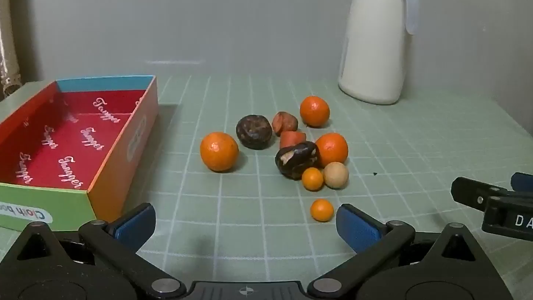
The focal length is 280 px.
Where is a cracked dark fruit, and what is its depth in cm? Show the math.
Location: (254, 128)
Edge pixels: (236, 132), (272, 132)
Span in pixels = 272 - 236 = 36 px
Physical span ≈ 4.1 cm
Depth = focal length · physical span / span in pixels = 280 · 4.1 / 36 = 31.9 cm
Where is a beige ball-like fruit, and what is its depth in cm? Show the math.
Location: (335, 173)
Edge pixels: (335, 161), (335, 188)
Span in pixels = 188 - 161 = 27 px
Physical span ≈ 2.6 cm
Depth = focal length · physical span / span in pixels = 280 · 2.6 / 27 = 27.0 cm
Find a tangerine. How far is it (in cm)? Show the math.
Location: (219, 150)
Edge pixels: (199, 151), (238, 151)
Span in pixels = 238 - 199 = 39 px
Physical span ≈ 3.7 cm
Depth = focal length · physical span / span in pixels = 280 · 3.7 / 39 = 26.6 cm
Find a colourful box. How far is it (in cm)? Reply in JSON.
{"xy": [59, 163], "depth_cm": 25.6}
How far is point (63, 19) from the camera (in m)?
0.492
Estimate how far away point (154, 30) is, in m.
0.519
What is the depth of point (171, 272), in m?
0.171
